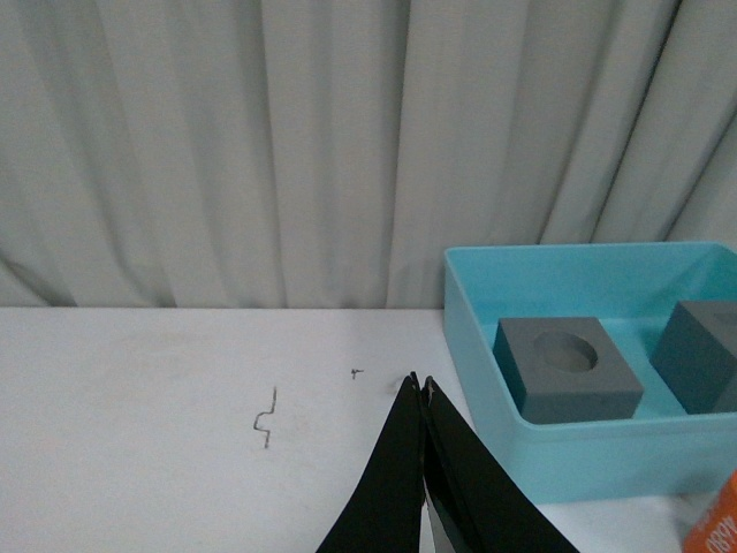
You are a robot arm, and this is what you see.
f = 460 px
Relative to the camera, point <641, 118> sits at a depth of 43.3 centimeters.
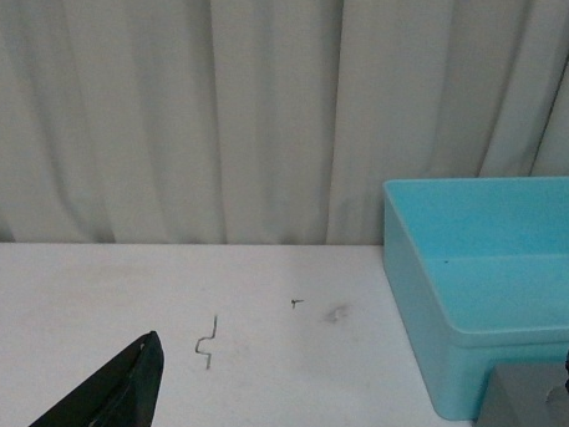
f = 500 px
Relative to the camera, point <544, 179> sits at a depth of 53.1 centimeters.
